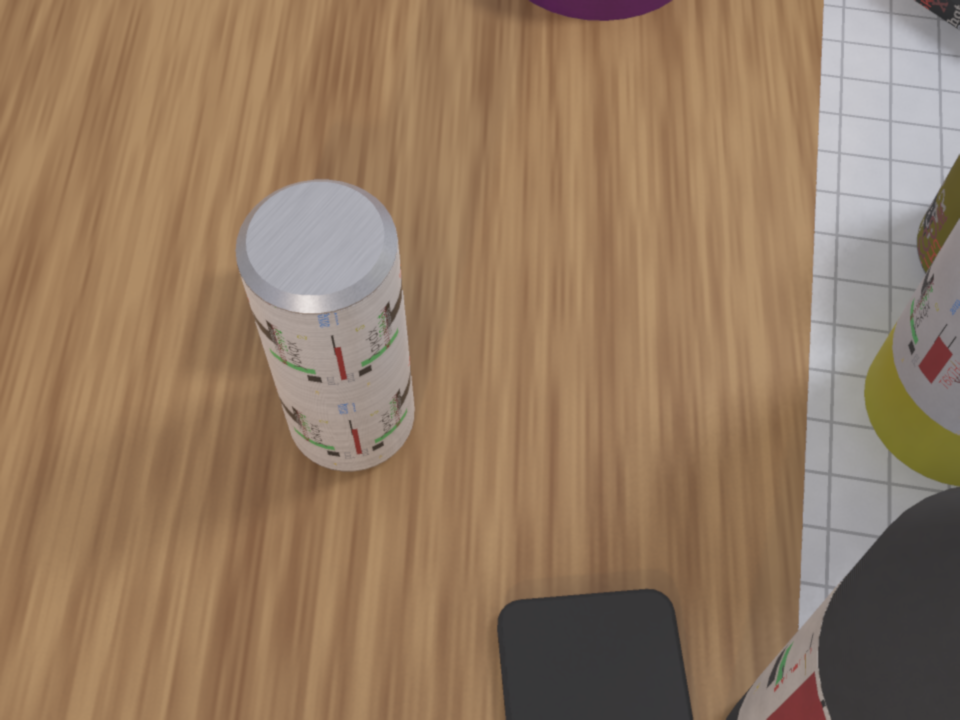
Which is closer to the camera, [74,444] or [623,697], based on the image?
[623,697]

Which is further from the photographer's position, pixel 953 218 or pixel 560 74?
pixel 560 74

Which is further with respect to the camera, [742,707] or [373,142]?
[373,142]

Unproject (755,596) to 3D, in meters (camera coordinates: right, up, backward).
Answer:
(0.108, -0.093, -0.466)

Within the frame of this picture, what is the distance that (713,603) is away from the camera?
464 millimetres

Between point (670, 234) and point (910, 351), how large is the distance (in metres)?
0.134

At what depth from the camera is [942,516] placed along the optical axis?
0.872ft

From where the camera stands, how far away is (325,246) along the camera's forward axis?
38.3 centimetres

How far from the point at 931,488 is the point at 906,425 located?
1.30 inches

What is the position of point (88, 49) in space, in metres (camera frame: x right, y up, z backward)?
(-0.199, 0.158, -0.602)

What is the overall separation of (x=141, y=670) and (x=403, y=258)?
0.210 meters

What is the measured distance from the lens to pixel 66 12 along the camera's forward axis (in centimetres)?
61.4

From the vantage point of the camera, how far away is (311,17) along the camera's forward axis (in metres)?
0.613

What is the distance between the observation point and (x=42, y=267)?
538mm

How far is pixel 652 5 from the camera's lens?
0.613 meters

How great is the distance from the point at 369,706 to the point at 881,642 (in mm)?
234

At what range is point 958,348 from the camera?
42.2 cm
